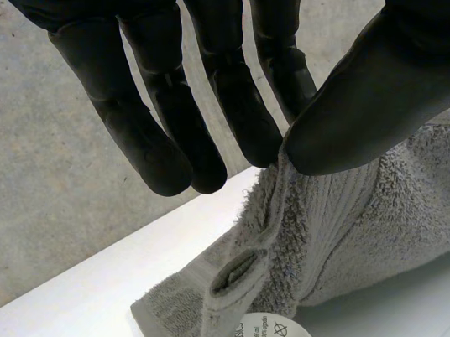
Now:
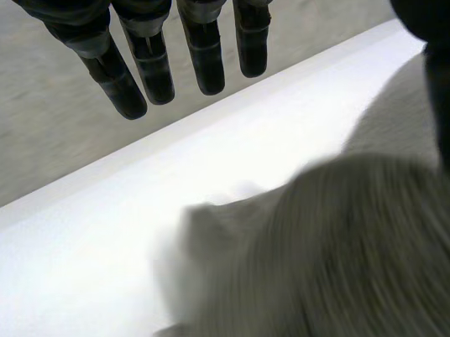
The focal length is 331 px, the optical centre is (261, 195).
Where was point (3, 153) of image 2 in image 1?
[124, 194]
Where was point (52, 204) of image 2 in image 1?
[187, 236]
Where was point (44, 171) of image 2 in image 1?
[152, 208]
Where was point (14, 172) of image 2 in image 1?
[130, 210]
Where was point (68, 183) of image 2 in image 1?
[184, 218]
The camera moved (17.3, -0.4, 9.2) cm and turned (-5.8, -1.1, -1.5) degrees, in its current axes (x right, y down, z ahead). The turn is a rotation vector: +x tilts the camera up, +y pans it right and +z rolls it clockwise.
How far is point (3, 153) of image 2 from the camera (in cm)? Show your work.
Match in image 1: (124, 194)
Lens distortion: small
Without the rotation = (124, 194) rotated by (5.8, 1.1, 1.5) degrees = (131, 157)
Shift in x = 131 - 3 = 128 px
Pixels from centre = 131 - 261 = -130 px
Depth = (focal length · move right - pixels from centre · move ahead) / shift = (331 · 17.3 - (-130) · 9.2) / 128 = (5726.3 - (-1196)) / 128 = 6922.3 / 128 = 54.1 cm
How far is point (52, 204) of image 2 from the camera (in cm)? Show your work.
Match in image 1: (187, 236)
Lens distortion: small
Without the rotation = (187, 236) rotated by (5.8, 1.1, 1.5) degrees = (194, 200)
Shift in x = 194 - 52 = 142 px
Pixels from centre = 194 - 261 = -67 px
Depth = (focal length · move right - pixels from centre · move ahead) / shift = (331 · 17.3 - (-67) · 9.2) / 142 = (5726.3 - (-616.4)) / 142 = 6342.7 / 142 = 44.7 cm
